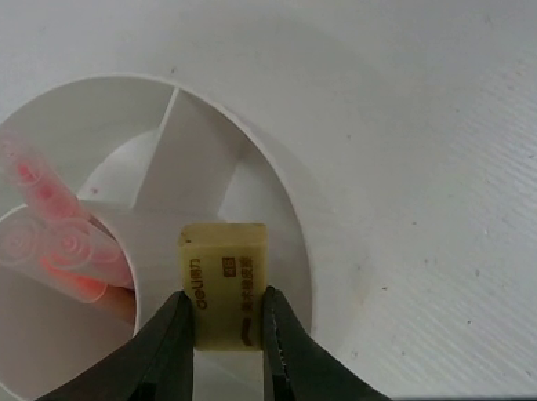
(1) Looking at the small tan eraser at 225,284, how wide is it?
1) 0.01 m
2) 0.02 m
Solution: 2) 0.02 m
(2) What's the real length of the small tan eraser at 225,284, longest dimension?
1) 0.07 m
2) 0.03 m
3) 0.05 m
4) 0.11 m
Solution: 2) 0.03 m
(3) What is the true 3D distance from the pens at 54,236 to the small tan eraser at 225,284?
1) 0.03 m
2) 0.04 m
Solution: 2) 0.04 m
